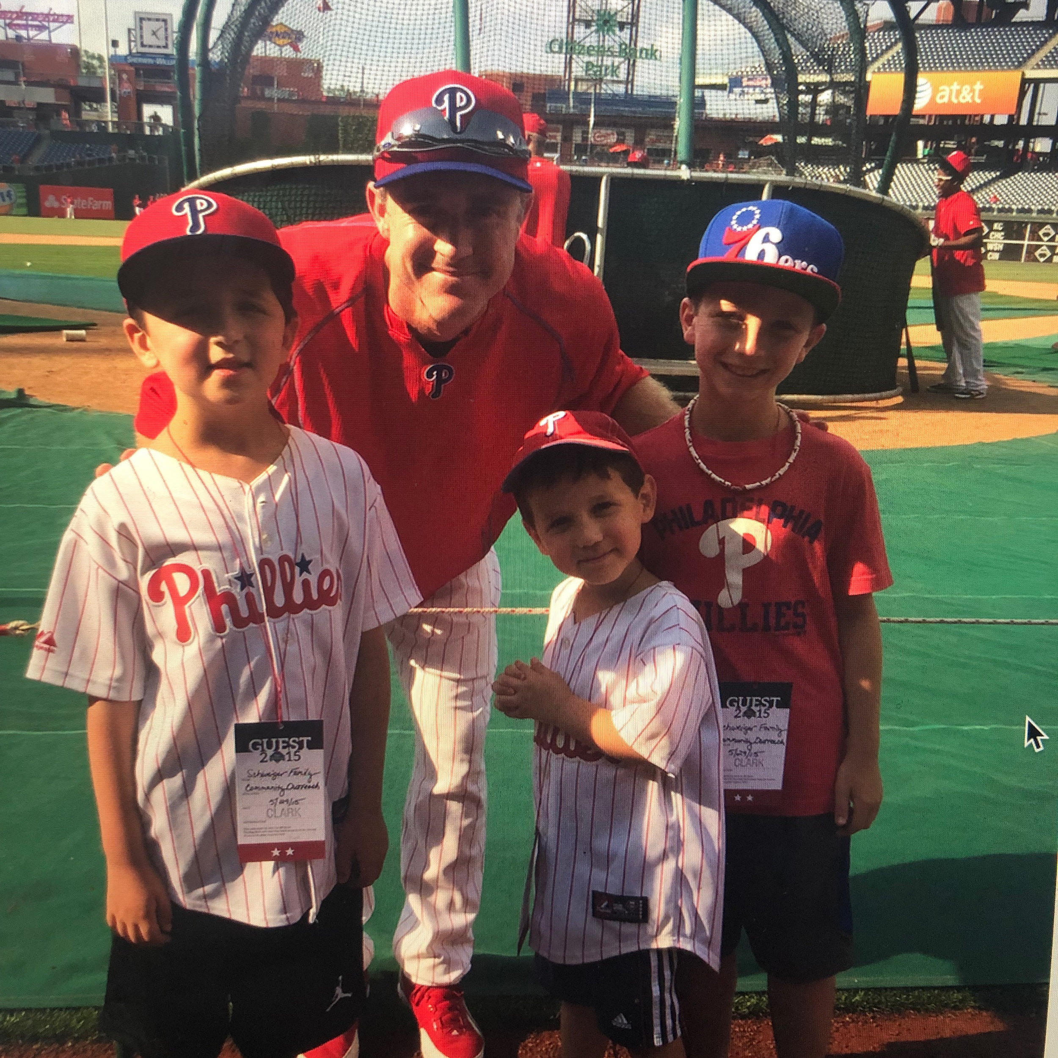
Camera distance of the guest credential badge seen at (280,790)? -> About 1.55m.
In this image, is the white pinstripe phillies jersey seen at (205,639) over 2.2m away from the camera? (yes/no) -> No.
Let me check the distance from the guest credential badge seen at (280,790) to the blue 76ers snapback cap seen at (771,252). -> About 0.81m.
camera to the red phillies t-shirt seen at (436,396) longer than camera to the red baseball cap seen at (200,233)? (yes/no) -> Yes.
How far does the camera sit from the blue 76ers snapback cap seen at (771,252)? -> About 1.65m.
